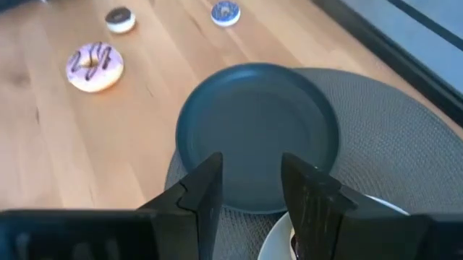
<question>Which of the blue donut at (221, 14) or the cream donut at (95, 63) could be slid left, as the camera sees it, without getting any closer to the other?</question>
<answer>The cream donut.</answer>
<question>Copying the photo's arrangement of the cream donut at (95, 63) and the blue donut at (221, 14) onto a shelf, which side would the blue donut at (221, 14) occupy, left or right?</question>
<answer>Right.</answer>
